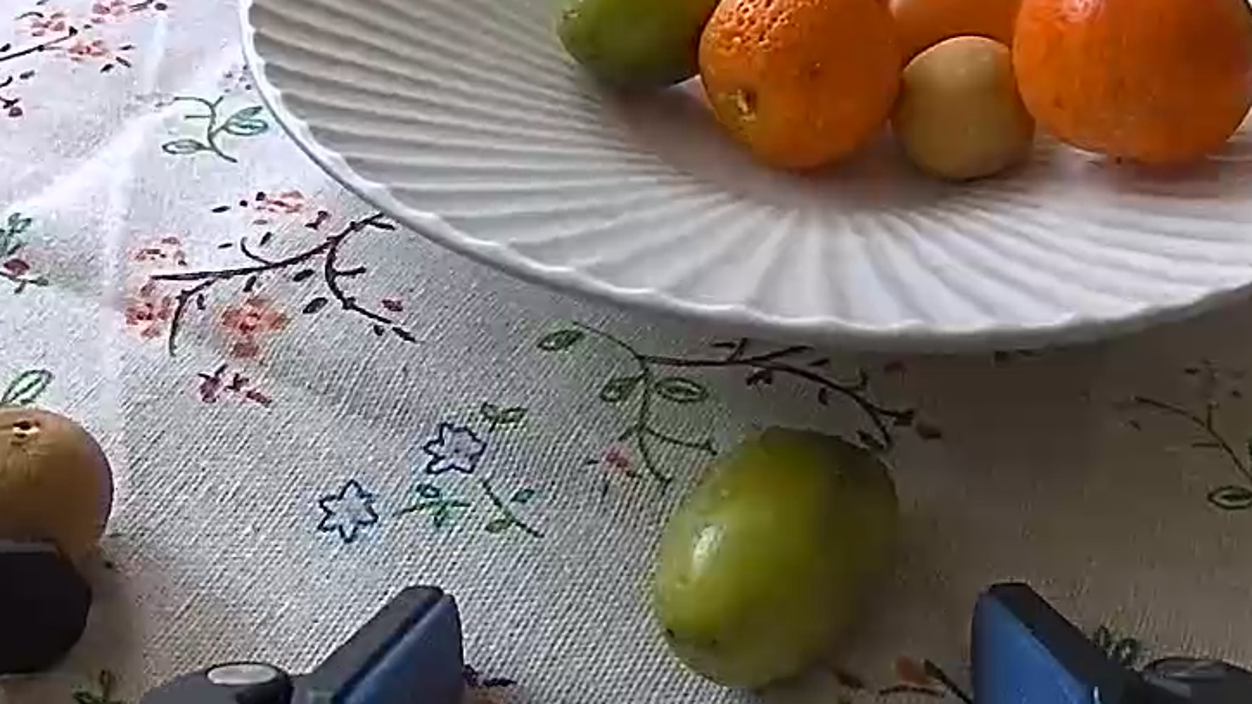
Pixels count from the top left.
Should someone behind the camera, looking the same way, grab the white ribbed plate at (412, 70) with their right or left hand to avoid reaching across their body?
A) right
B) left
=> B
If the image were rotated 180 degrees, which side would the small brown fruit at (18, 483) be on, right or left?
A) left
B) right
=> B
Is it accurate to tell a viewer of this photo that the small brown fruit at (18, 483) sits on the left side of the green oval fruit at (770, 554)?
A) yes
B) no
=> A
